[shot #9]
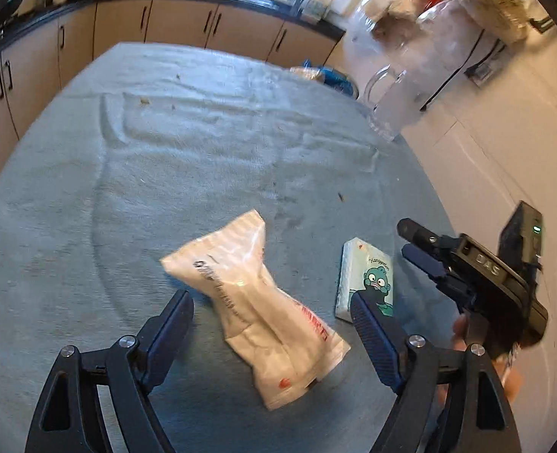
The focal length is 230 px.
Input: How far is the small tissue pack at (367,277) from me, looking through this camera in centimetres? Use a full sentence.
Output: Measured from the camera, the small tissue pack at (367,277) is 19.7 cm away.
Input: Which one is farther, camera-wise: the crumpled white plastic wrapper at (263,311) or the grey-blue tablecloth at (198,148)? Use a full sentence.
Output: Between the crumpled white plastic wrapper at (263,311) and the grey-blue tablecloth at (198,148), the object deeper in the scene is the grey-blue tablecloth.
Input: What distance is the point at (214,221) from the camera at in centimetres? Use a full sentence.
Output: The distance between the lens and the point at (214,221) is 18.1 cm.
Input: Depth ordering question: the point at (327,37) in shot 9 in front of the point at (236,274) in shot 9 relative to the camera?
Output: nope
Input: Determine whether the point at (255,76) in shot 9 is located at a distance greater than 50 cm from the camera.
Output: nope
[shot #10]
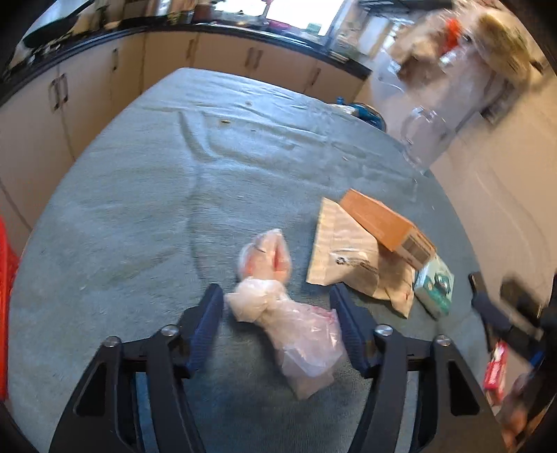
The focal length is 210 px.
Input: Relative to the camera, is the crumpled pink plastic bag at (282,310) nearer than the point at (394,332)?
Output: nope
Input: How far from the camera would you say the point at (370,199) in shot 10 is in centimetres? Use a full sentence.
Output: From where the picture was taken, the point at (370,199) in shot 10 is about 17.4 cm away.
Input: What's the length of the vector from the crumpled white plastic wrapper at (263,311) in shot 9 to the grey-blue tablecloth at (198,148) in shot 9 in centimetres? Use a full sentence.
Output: The distance from the crumpled white plastic wrapper at (263,311) in shot 9 to the grey-blue tablecloth at (198,148) in shot 9 is 16.9 cm.
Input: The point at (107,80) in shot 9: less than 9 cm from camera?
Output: nope
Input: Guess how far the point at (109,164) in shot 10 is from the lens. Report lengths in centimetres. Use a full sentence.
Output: Measured from the camera, the point at (109,164) in shot 10 is 14.6 cm away.
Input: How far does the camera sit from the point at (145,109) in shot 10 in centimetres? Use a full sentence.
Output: As far as I can tell, the point at (145,109) in shot 10 is 20.8 cm from the camera.
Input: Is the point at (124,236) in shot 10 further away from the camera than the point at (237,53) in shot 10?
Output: nope
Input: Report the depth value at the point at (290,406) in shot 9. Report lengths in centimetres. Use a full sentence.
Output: The point at (290,406) in shot 9 is at a depth of 12.8 cm.
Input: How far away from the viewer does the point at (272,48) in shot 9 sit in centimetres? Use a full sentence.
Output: The depth at the point at (272,48) in shot 9 is 103.0 cm.
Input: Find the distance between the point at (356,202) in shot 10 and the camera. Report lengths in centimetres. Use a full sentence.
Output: The distance between the lens and the point at (356,202) in shot 10 is 18.7 cm.
